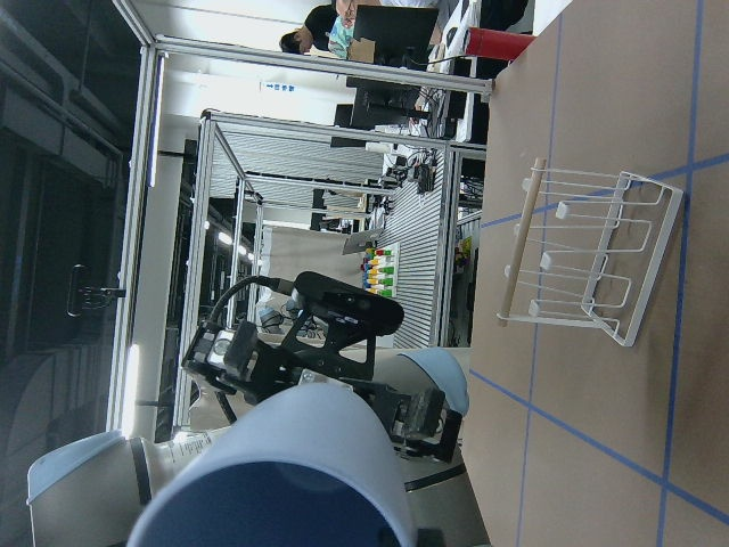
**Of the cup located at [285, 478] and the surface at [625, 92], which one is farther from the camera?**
The surface at [625, 92]

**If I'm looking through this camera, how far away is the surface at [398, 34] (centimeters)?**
210.0 cm

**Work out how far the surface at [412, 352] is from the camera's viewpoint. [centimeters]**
51.3 cm

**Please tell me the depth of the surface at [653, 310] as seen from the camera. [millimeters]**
701 mm

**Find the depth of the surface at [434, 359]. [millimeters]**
505 mm

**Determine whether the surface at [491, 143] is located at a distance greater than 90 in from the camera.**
No

